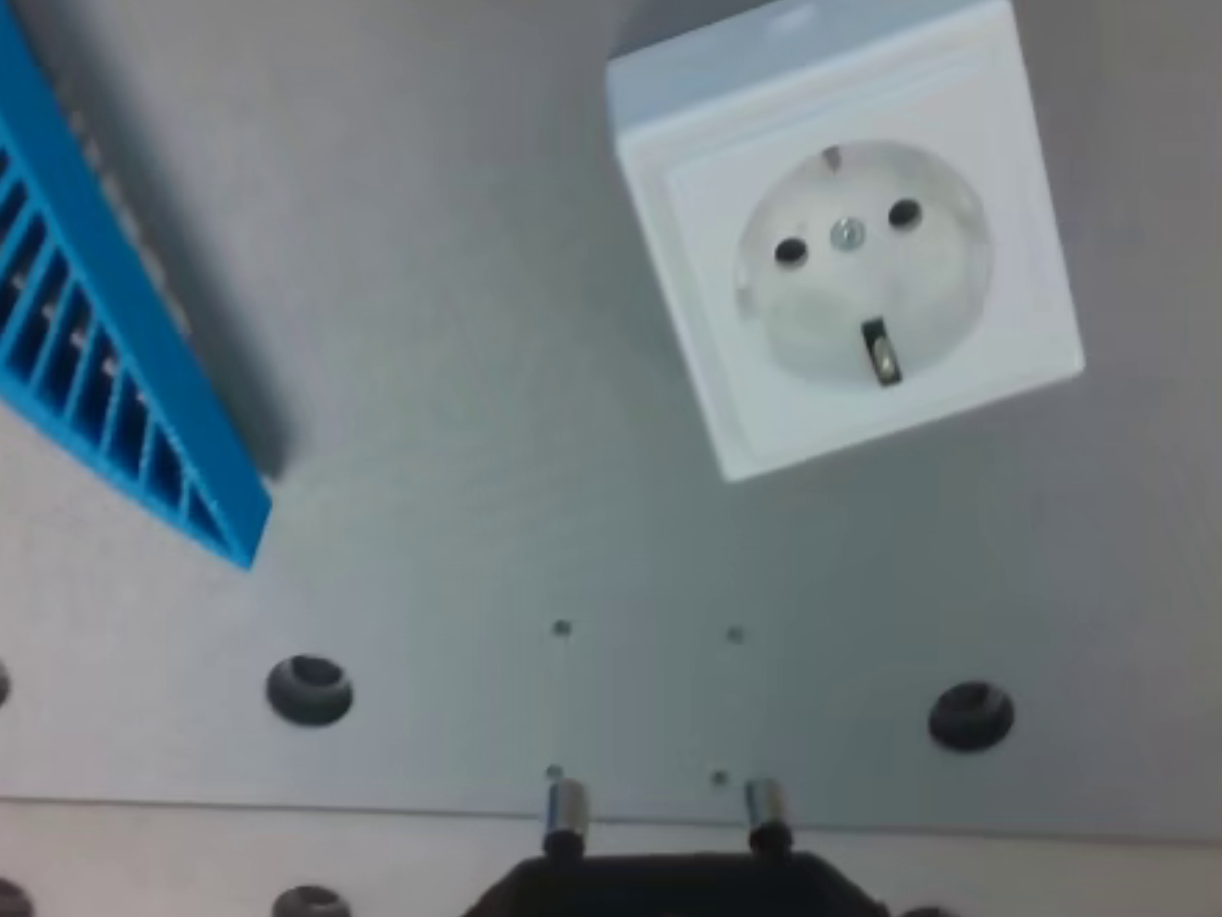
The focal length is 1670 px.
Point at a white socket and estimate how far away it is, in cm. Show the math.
Location: (829, 151)
Endpoints: (789, 1), (921, 419)
Span in the image = sqrt((921 - 789)^2 + (419 - 1)^2) = 438 px
Actual span: about 7.3 cm
Depth = focal length * actual span / span in the image = 1670 * 7.3 / 438 = 27.8 cm
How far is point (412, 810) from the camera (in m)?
0.37
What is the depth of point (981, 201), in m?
0.26
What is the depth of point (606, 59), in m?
0.29
